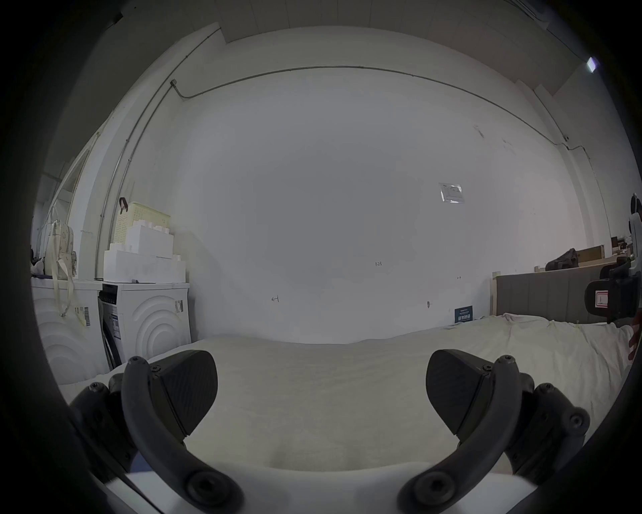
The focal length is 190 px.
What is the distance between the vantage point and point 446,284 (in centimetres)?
110.6

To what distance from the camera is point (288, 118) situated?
129.9 cm

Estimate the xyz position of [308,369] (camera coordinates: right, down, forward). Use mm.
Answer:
(-51, 450, 680)

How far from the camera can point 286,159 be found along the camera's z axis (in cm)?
124.7

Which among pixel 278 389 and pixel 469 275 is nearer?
pixel 278 389

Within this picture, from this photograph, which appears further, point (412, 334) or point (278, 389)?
point (412, 334)

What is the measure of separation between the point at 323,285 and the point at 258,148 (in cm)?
114.3

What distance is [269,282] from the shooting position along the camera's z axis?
45.26 inches

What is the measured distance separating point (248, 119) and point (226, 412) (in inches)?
76.64

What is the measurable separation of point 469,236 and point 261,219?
151.3cm

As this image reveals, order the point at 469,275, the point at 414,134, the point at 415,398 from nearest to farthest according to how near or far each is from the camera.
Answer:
the point at 415,398, the point at 469,275, the point at 414,134

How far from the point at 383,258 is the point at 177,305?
1317 millimetres

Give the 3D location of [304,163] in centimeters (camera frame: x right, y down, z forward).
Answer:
(-12.3, -66.4, 123.7)

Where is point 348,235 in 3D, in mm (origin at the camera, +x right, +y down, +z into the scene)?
(166, -138, 1167)

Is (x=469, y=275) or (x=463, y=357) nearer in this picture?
(x=463, y=357)

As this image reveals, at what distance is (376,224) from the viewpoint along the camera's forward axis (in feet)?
3.840

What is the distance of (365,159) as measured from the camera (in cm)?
122.7

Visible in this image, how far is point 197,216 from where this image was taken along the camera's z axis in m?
1.233

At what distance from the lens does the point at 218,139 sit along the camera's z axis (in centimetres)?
131.0

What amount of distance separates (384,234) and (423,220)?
1.049ft

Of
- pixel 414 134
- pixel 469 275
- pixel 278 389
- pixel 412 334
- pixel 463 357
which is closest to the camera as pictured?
pixel 463 357

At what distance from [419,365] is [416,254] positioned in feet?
2.413

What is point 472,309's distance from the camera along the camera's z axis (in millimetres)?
1070
